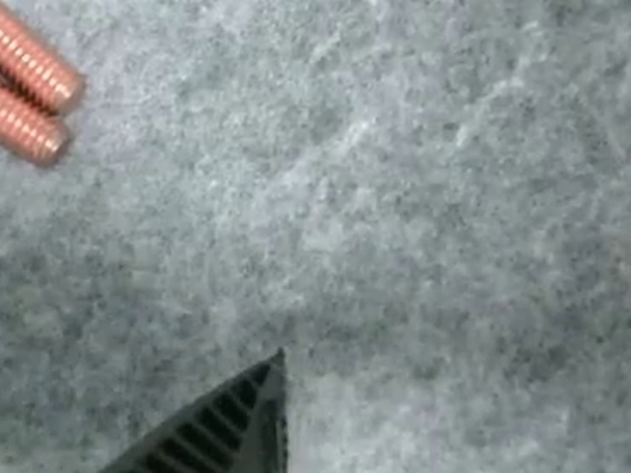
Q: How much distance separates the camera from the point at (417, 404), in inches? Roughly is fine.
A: roughly 6 inches
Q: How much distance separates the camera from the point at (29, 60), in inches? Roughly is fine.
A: roughly 6 inches
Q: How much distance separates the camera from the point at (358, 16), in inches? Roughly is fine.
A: roughly 6 inches
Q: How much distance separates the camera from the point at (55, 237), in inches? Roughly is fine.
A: roughly 6 inches
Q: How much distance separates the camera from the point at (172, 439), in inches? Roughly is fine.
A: roughly 4 inches
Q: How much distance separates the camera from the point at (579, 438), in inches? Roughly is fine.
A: roughly 6 inches
